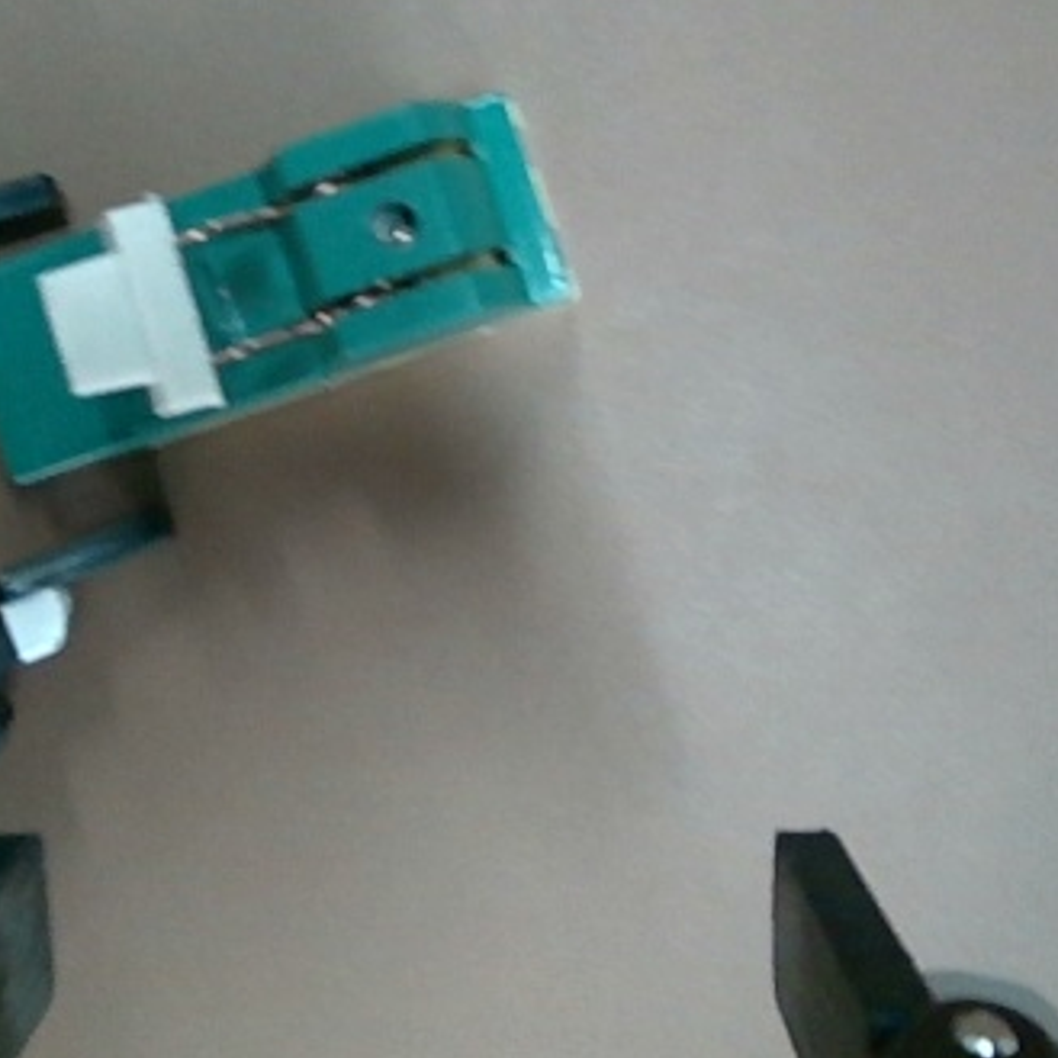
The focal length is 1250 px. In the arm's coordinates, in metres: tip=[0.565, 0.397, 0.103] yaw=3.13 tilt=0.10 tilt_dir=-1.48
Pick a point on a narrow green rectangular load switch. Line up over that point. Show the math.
Narrow green rectangular load switch: pixel (390, 236)
Where the gripper would land: (440, 684)
Offset right in the image ≈ -0.006 m
Offset up in the image ≈ 0.094 m
Image right, in the arm's axes = (cos(yaw), sin(yaw)) = (cos(3.13), sin(3.13)) = (-1.000, 0.012)
Image up, in the arm's axes = (-sin(yaw), cos(yaw)) = (-0.012, -1.000)
Move = offset right × image right + offset up × image up = -0.006 × (-1.000, 0.012) + 0.094 × (-0.012, -1.000) = (0.005, -0.094) m
New position = tip + move = (0.565, 0.397) + (0.005, -0.094) = (0.570, 0.303) m
Length of the move = √(0.005² + (-0.094)²) = 0.094 m
Lined up before moving (within 0.02 m)? 0.094 ≥ 0.02, so no
